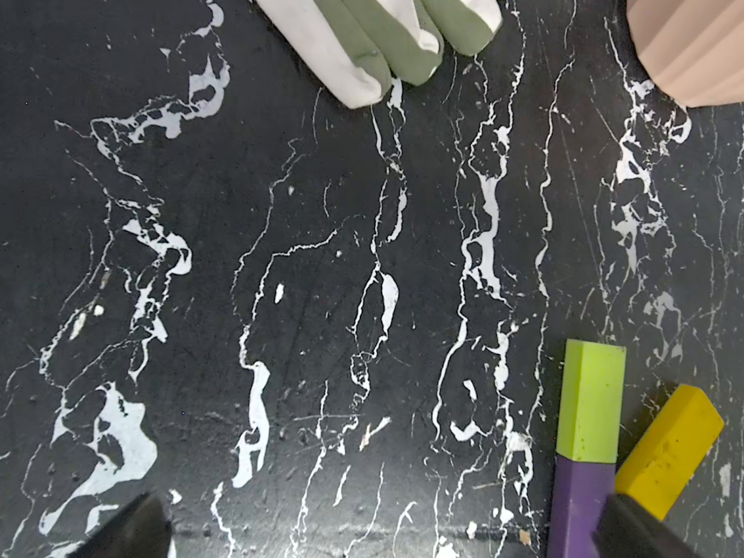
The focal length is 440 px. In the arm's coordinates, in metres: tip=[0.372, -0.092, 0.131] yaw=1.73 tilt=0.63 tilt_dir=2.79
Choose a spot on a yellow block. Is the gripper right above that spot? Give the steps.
Yellow block: at (666, 451)
Where the gripper would land: (307, 402)
Offset right in the image ~ 0.204 m
Offset up in the image ~ -0.038 m
Image right, in the arm's axes = (cos(yaw), sin(yaw)) = (cos(1.73), sin(1.73)) = (-0.159, 0.987)
Image up, in the arm's axes = (-sin(yaw), cos(yaw)) = (-0.987, -0.159)
Move = offset right * image right + offset up * image up = 0.204 * (-0.159, 0.987) + (-0.038) * (-0.987, -0.159) = (0.005, 0.207) m
New position = tip + move = (0.372, -0.092) + (0.005, 0.207) = (0.377, 0.115) m
Length of the move = sqrt(0.005**2 + 0.207**2) = 0.207 m
Lined up (within 0.02 m)? 0.207 >= 0.02, so no
